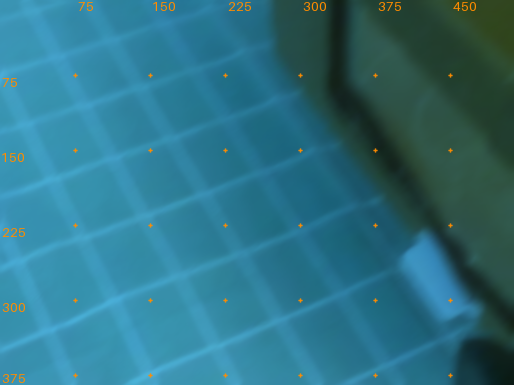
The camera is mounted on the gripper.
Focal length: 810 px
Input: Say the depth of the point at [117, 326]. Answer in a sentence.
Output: In this image, the depth of the point at [117, 326] is roughly 0.436 meters.
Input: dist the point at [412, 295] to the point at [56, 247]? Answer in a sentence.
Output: The 3D distance between the point at [412, 295] and the point at [56, 247] comes to 0.206 meters.
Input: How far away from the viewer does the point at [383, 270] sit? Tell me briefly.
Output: The point at [383, 270] sits 0.476 meters from the camera.
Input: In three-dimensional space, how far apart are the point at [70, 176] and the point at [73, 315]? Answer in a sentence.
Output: The vector from the point at [70, 176] to the point at [73, 315] has a length of 0.096 meters.
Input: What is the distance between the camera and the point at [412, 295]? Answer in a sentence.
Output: From the lens, the point at [412, 295] is about 0.468 meters away.
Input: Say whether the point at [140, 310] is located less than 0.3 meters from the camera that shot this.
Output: nope
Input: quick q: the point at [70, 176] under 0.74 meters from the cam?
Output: yep
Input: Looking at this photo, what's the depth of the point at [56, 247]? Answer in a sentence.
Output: In this image, the depth of the point at [56, 247] is roughly 0.461 meters.
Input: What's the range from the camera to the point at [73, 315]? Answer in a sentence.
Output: The z-distance from the camera to the point at [73, 315] is 0.437 meters.
